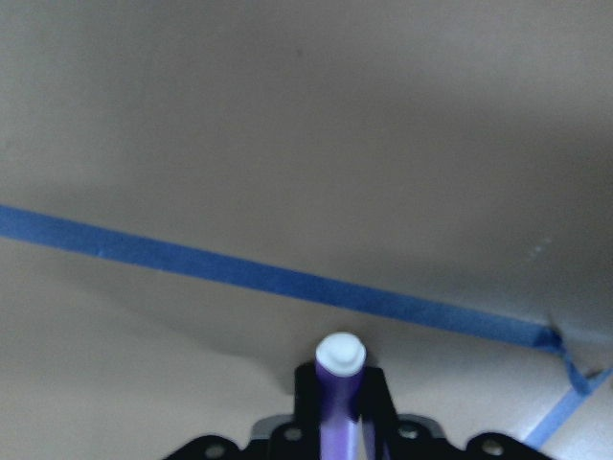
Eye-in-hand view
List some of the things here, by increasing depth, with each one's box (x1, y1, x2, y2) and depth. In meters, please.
1. blue tape: [0, 205, 590, 394]; 0.132 m
2. blue tape: [525, 369, 613, 449]; 0.194 m

